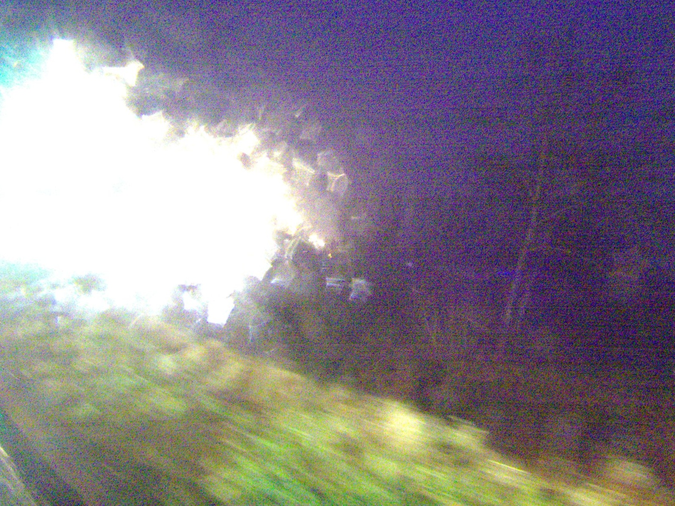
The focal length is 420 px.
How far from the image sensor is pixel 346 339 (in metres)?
26.3

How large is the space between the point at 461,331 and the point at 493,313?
9.70 ft

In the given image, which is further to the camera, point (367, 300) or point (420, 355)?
point (367, 300)

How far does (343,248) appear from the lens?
132 ft

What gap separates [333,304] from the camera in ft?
96.6

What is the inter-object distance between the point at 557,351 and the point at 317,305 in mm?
15627

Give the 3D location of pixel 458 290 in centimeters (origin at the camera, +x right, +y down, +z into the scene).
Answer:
(689, 206, 2352)

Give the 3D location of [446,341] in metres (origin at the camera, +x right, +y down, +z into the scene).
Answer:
(6.08, 4.74, 22.99)

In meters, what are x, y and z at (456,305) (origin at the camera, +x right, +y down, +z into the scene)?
(6.19, 2.62, 21.50)

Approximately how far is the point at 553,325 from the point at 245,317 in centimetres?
1839

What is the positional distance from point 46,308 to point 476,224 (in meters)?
35.0

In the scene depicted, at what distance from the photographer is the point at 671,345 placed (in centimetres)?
3437

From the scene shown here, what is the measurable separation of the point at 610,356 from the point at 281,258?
1041 inches

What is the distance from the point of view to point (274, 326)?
20.0 metres

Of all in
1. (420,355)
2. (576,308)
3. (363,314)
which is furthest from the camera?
(363,314)

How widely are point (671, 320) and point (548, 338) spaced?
2383 inches

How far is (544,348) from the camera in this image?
882 inches

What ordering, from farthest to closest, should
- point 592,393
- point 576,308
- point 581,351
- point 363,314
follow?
point 363,314, point 576,308, point 581,351, point 592,393

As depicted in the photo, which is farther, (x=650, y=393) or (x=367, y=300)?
(x=367, y=300)

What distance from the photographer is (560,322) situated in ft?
79.9

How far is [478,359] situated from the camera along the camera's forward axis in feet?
72.8

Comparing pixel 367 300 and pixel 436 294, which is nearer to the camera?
pixel 436 294

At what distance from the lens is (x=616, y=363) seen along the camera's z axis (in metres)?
27.1
